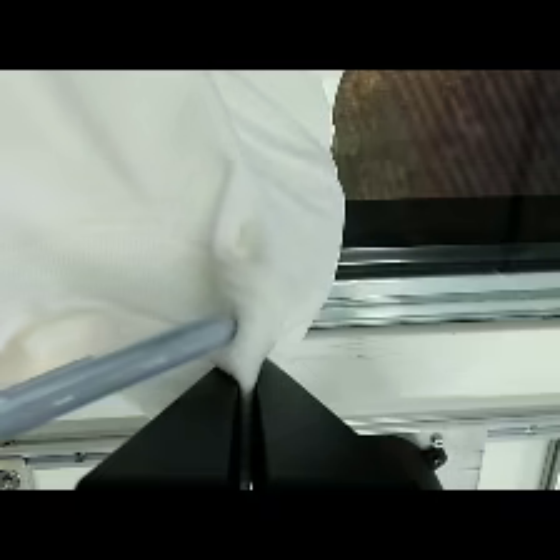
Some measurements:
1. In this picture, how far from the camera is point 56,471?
0.477m
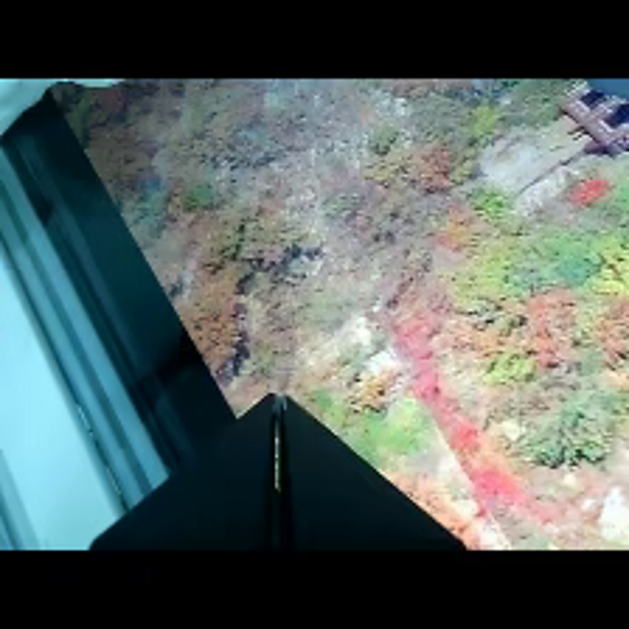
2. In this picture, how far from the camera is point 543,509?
0.374m
